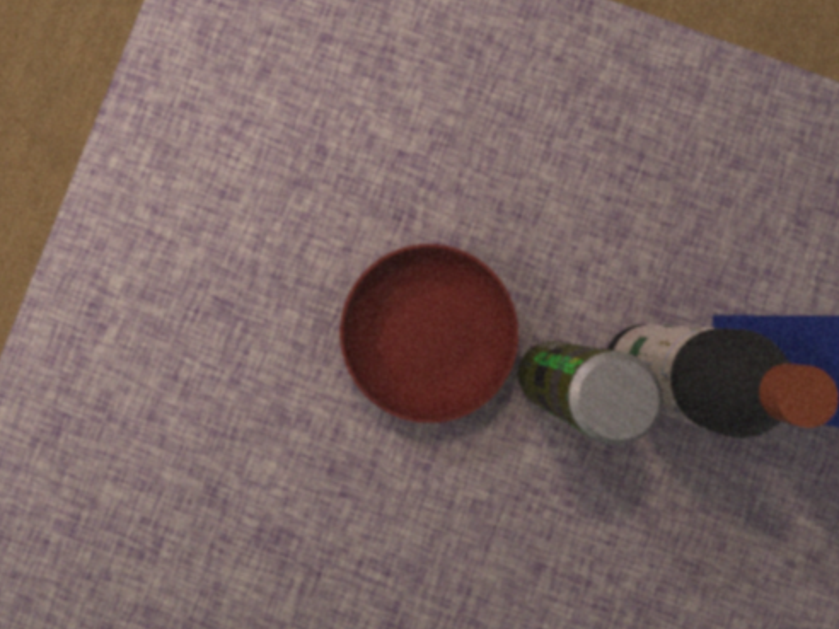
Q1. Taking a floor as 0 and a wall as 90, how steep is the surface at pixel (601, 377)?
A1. 0°

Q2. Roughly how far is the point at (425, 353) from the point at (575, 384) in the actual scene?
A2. 14.5 cm

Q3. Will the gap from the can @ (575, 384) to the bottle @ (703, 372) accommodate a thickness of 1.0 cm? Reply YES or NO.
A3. YES

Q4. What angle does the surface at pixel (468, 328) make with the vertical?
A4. 88°

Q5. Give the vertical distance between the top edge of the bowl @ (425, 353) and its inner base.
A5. 3.4 cm

